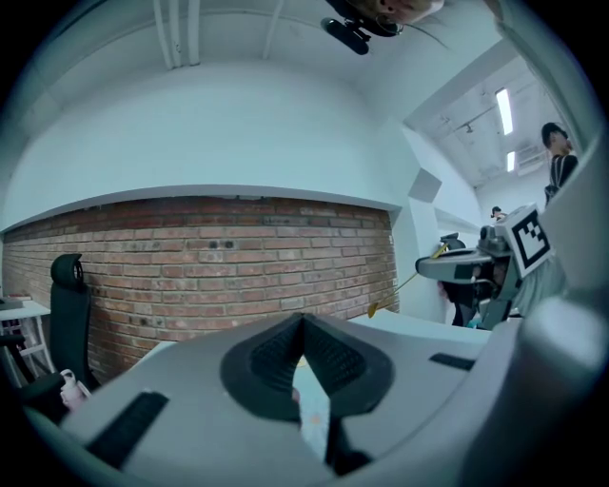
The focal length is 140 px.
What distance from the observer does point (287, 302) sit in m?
0.64

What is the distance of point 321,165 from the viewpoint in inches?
26.80

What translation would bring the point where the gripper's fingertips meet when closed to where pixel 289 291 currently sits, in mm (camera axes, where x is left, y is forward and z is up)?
(76, 546, -174)

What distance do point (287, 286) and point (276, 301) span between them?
0.09m

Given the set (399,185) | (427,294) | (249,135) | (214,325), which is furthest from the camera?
(399,185)

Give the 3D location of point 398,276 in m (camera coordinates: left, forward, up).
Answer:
(-0.680, 0.917, -0.238)

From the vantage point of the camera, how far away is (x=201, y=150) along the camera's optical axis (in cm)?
49.1

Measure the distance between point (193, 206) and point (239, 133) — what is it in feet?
1.37

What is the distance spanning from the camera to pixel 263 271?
24.92 inches

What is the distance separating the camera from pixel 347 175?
73.2 cm

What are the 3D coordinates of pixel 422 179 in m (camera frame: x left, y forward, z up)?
(-0.805, 0.761, 0.436)

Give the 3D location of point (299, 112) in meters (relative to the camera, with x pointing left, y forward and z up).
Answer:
(0.030, 0.717, 0.824)

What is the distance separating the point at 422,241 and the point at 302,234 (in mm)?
795

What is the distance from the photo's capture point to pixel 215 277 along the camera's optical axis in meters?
0.56

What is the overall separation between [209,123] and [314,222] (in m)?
0.77

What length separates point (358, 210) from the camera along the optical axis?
35.04 inches

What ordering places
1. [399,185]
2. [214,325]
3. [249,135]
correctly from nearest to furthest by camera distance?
[214,325], [249,135], [399,185]

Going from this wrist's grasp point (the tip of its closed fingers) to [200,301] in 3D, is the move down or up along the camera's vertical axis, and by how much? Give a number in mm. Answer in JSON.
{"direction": "down", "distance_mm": 195}

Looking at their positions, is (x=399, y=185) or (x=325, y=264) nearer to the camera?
(x=325, y=264)

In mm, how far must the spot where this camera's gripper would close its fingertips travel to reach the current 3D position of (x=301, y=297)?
598

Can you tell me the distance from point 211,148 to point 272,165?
11.60 inches

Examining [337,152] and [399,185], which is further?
[399,185]

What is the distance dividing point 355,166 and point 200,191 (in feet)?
2.71

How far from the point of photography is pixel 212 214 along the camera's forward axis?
59.6 centimetres

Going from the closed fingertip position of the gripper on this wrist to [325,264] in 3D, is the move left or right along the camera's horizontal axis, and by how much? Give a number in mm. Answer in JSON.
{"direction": "right", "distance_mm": 107}

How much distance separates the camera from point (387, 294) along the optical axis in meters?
0.86
